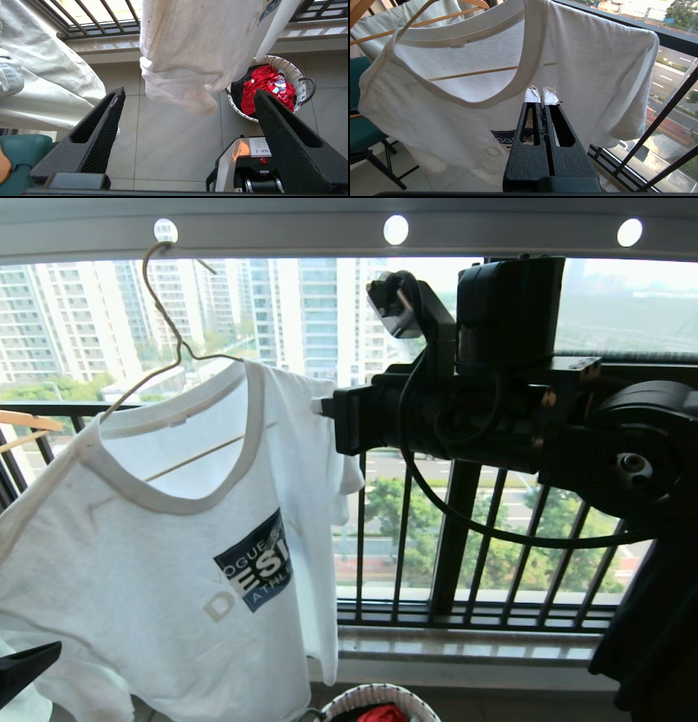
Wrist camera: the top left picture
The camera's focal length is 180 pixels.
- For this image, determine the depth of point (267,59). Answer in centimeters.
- 109.1 centimeters.
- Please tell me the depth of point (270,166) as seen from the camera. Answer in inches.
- 39.7 inches.
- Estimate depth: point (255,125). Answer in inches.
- 53.1 inches.
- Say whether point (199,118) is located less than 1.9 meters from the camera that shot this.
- Yes.
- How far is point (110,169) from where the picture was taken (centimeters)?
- 142.1 centimeters.
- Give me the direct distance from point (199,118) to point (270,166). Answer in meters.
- 0.599 meters.
